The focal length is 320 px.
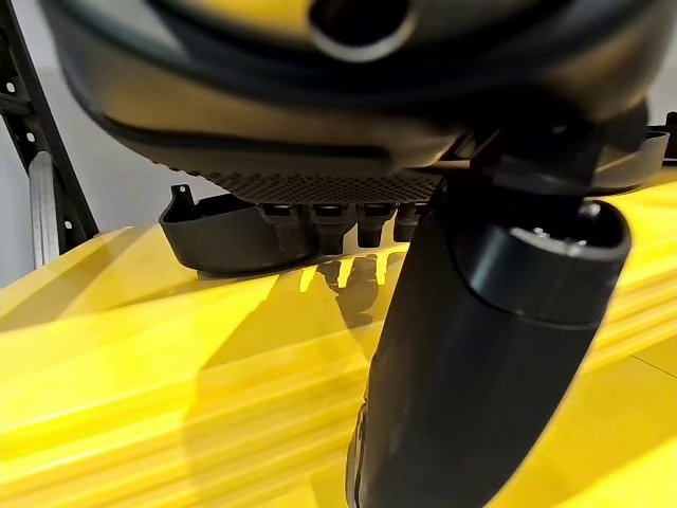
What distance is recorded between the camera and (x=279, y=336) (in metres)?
0.127

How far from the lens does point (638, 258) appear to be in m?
0.164

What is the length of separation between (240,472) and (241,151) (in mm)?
104

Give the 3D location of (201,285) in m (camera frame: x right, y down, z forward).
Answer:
(-0.088, 0.008, 0.190)

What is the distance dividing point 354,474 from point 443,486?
3.2 cm

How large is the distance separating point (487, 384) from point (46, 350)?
6.96 inches

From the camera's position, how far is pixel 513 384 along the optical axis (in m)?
0.061

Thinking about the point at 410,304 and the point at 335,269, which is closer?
the point at 410,304

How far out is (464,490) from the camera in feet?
0.252

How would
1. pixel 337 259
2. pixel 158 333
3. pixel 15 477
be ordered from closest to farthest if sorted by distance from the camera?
1. pixel 15 477
2. pixel 158 333
3. pixel 337 259

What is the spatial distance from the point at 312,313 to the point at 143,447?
0.234ft

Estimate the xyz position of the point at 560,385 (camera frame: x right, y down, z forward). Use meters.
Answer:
(0.040, 0.022, 0.061)

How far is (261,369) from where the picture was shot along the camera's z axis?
112 millimetres

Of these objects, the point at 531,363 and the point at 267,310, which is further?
the point at 267,310

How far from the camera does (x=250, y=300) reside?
0.161m

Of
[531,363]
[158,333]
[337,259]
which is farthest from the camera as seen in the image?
[337,259]

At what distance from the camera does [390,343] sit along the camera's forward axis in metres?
0.077

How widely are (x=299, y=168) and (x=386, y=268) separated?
0.119 metres

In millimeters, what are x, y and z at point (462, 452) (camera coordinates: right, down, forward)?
(24, 39, 70)

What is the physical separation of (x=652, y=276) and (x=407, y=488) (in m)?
0.170

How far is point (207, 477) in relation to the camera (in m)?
0.106

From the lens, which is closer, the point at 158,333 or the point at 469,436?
the point at 469,436

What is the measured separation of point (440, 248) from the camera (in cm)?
6.2
